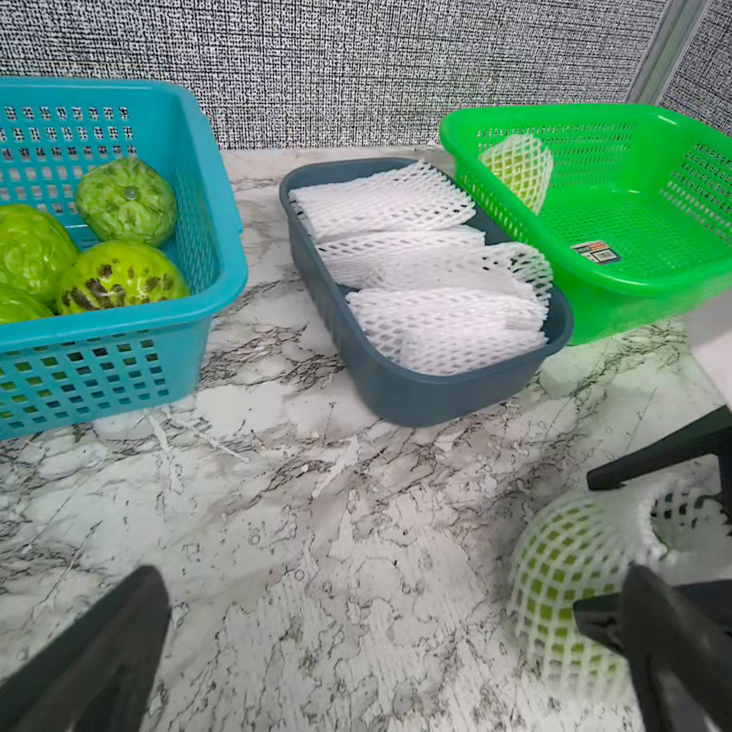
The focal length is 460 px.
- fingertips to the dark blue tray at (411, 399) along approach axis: 17 centimeters.
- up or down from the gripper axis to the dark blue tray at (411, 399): Down.
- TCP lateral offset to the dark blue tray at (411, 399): 2 centimeters right.
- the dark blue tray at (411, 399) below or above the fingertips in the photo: Above.
